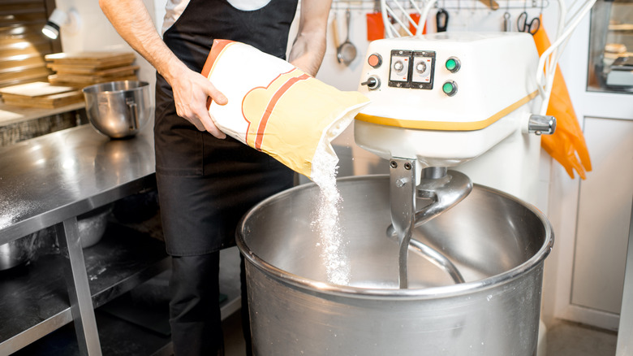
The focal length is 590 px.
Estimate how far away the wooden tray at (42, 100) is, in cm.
209.0
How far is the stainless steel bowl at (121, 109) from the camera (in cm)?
189.4
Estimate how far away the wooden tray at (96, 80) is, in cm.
220.3
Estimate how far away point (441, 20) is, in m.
1.803
